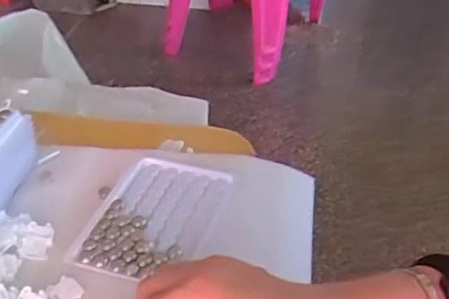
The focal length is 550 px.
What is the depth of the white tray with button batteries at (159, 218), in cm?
43.8
